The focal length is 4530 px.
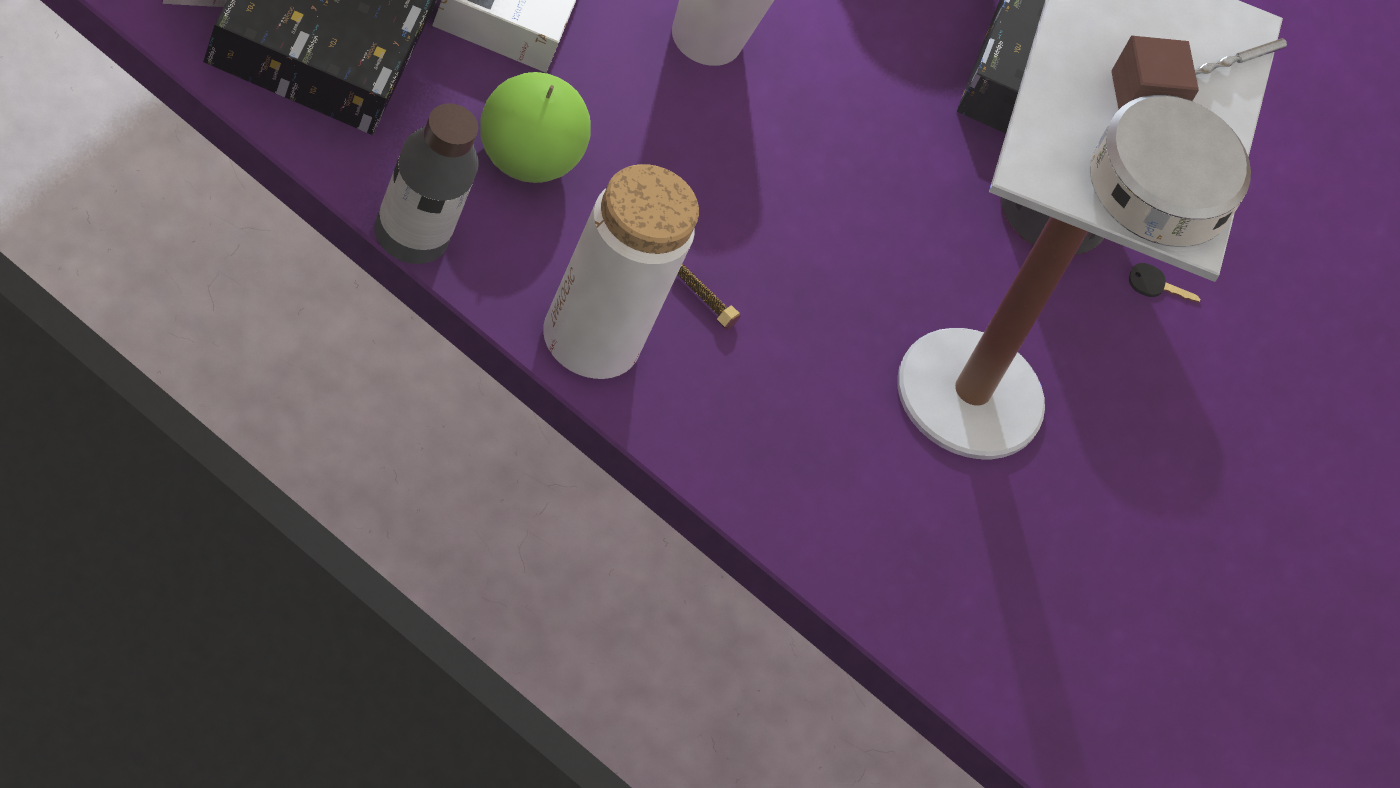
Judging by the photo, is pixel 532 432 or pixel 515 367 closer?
pixel 515 367

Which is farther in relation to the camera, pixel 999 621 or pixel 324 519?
pixel 324 519

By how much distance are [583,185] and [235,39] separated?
9.22 inches

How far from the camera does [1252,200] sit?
296.7 centimetres

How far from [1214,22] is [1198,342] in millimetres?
325

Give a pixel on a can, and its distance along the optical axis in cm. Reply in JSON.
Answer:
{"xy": [1170, 170], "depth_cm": 249.6}

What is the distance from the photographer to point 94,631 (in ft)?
8.497

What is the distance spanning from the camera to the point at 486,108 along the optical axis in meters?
2.781

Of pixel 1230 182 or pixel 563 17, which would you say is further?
pixel 563 17

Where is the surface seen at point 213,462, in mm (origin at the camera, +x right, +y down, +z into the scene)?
(-260, 37, 2420)

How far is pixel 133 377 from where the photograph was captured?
2.436 metres

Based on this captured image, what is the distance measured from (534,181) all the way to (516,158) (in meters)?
0.026

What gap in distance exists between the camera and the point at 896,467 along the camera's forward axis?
108.84 inches

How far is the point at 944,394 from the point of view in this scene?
2.796 m

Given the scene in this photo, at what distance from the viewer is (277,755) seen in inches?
100.13

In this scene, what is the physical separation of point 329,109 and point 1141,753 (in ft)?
2.075

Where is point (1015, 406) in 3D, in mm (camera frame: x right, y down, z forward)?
(195, 8, 2806)

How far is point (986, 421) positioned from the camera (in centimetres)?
279.3
